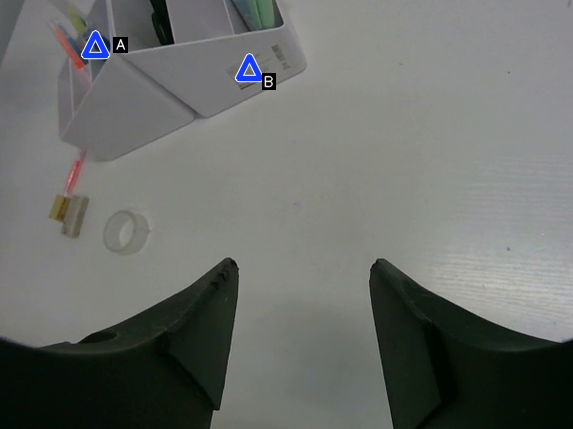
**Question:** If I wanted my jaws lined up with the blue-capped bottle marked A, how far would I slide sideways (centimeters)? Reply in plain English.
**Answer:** Probably 20.6 cm to the left.

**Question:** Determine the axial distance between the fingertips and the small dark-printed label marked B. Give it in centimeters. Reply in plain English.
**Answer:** 29.4 cm in the pointing direction.

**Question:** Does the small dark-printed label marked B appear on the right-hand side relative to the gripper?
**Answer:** No.

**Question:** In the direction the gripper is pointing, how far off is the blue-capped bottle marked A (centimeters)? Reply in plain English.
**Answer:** 28.4 cm ahead.

